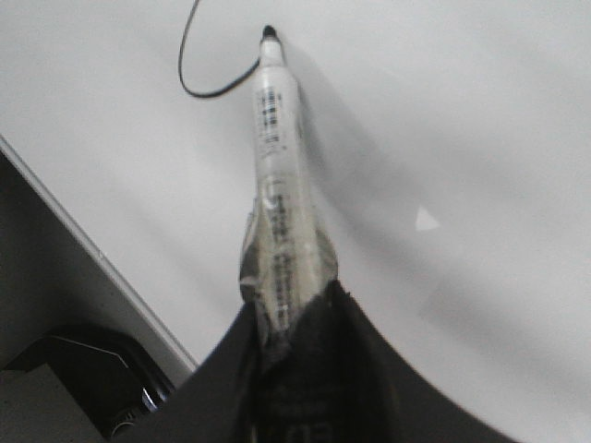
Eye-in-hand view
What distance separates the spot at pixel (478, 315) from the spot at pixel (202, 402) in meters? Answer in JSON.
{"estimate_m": 0.128}
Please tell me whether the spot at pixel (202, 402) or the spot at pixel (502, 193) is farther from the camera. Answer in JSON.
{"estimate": "spot at pixel (502, 193)"}
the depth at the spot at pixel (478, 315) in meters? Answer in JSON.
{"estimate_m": 0.168}
